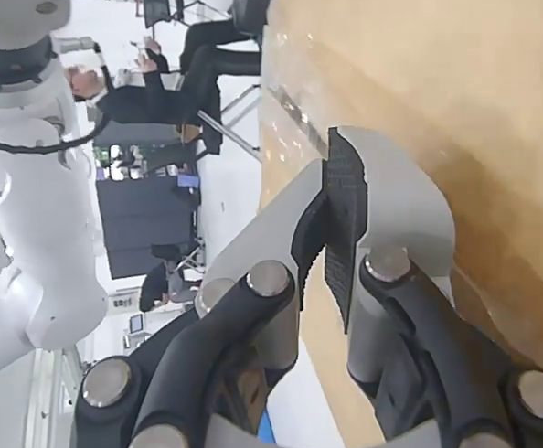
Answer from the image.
> The surface at (x=130, y=369) is how far from the camera, in centimetres?
7.7
> Along the viewing direction, how far away is the surface at (x=69, y=293), in centimetres?
55.7
> Compare the depth of the surface at (x=385, y=186) and the surface at (x=423, y=343); which is closer to the camera?
surface at (x=423, y=343)
> The surface at (x=58, y=97) and the surface at (x=8, y=48): which one is nearer to the camera?
surface at (x=8, y=48)
> Find the depth of the surface at (x=209, y=303). Answer in centimetres.
8.6
> Estimate, in the real 3D scene, the distance from the surface at (x=58, y=97) to the surface at (x=8, y=48). Answer in centimetres.
7.8
